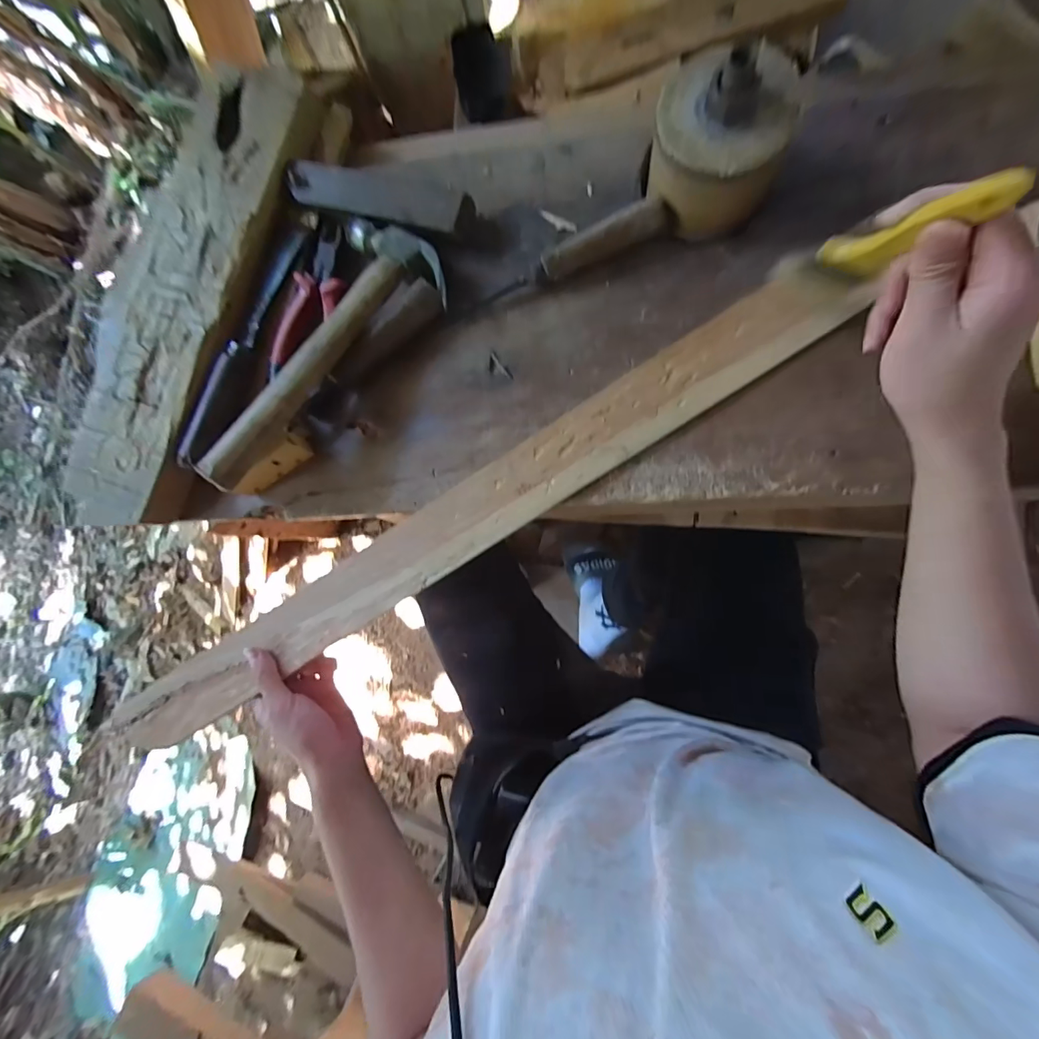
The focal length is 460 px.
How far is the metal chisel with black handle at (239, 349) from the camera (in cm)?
45.5
